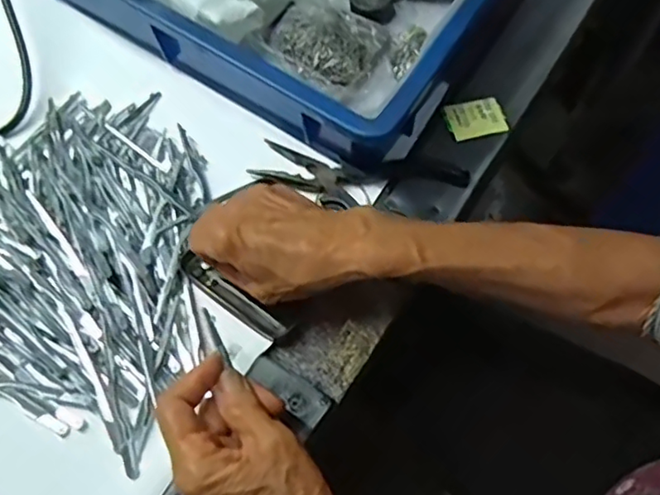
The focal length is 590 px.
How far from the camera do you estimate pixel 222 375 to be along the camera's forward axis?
12.63 inches

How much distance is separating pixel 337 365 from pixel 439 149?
0.187m

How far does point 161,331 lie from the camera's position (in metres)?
0.387

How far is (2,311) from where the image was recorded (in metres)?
0.397

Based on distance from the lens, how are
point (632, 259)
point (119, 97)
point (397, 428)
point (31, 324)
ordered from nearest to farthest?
point (632, 259) < point (31, 324) < point (119, 97) < point (397, 428)

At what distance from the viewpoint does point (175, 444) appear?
286mm

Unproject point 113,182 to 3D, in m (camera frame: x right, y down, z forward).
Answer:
(-0.158, -0.048, 0.434)

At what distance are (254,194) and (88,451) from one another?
0.244 m

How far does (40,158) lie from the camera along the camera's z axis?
0.455m

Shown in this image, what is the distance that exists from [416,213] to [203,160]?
0.567 feet

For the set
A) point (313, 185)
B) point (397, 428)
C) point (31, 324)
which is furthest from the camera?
point (397, 428)

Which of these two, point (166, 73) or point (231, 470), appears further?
point (166, 73)

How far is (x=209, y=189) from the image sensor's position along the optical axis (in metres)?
0.451

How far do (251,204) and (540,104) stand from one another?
3.834 feet

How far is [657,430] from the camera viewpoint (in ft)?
1.623

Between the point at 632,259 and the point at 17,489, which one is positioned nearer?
the point at 632,259

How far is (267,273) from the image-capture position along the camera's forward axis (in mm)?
345

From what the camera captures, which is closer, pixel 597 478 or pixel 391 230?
pixel 391 230

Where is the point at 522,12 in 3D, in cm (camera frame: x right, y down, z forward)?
(17.4, -21.2, 52.9)

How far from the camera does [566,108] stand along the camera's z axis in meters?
1.339

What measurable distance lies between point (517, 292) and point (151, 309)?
0.770 ft

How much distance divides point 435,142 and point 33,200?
303 mm

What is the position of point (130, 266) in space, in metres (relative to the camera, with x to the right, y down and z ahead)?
(-0.136, 0.013, 0.404)
